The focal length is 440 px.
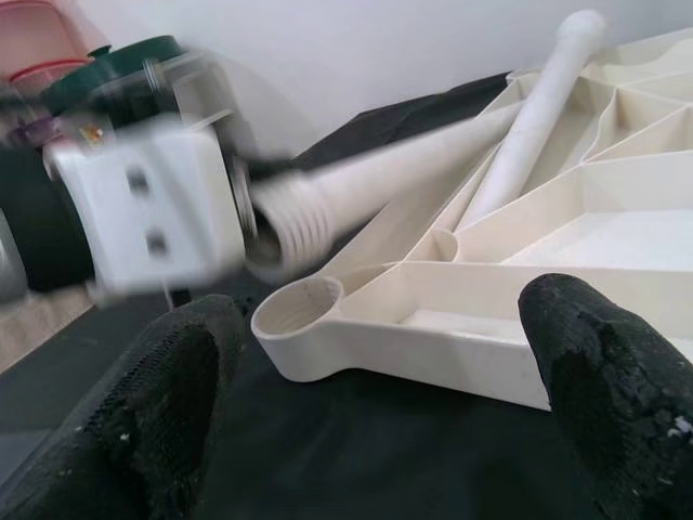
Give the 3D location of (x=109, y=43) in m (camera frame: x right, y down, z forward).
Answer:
(-0.499, -0.448, 0.918)

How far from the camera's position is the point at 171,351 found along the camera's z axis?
0.231ft

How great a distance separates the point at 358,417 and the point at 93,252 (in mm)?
133

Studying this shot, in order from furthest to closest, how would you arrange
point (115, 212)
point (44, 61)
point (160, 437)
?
point (44, 61), point (115, 212), point (160, 437)

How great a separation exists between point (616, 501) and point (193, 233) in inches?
4.70

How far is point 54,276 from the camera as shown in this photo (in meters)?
0.146

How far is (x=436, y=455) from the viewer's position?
0.572 ft

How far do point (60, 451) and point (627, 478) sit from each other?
0.079m

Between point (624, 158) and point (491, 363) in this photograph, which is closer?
point (491, 363)

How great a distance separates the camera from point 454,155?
33.3cm

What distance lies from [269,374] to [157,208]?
0.150 m

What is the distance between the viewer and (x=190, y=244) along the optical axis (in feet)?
0.440

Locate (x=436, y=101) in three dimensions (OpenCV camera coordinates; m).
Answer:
(0.154, -0.263, 0.741)

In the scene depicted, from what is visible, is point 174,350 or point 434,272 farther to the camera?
point 434,272

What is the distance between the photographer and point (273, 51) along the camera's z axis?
0.852m

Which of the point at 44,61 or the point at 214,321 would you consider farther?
the point at 44,61

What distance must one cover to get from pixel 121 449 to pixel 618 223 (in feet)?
0.937

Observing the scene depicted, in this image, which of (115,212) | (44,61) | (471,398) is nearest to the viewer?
(115,212)

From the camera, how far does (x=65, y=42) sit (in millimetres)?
917

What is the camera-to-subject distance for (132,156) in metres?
0.131

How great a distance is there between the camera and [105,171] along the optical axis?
0.133m

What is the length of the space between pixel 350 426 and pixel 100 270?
126 mm

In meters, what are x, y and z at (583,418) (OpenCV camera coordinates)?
(0.040, 0.028, 0.074)
